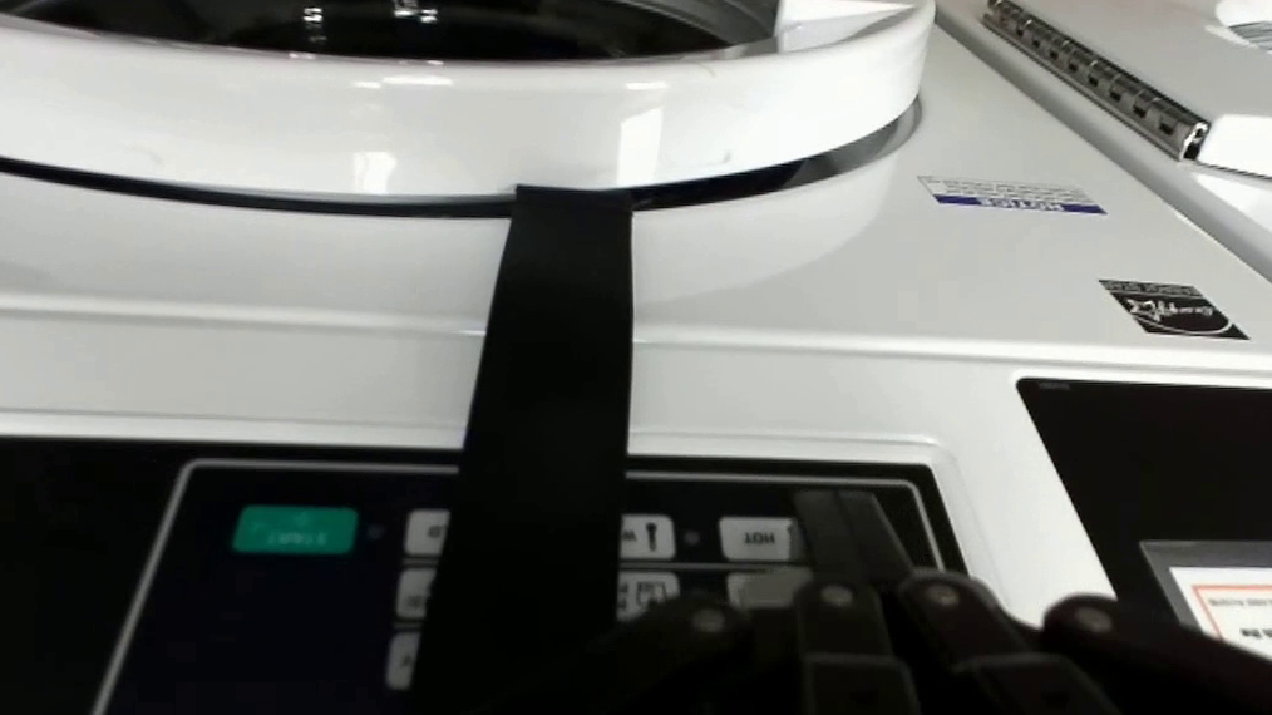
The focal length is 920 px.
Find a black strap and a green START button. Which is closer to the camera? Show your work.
Black strap: pixel (558, 378), depth ≈ 22.5 cm
Green START button: pixel (296, 532), depth ≈ 19.1 cm
Comparison: 19.1 < 22.5
Answer: green START button
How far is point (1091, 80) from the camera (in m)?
0.502
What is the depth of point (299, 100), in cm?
27.5
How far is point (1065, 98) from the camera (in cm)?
49.7
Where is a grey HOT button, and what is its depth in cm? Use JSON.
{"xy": [755, 538], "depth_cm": 20.5}
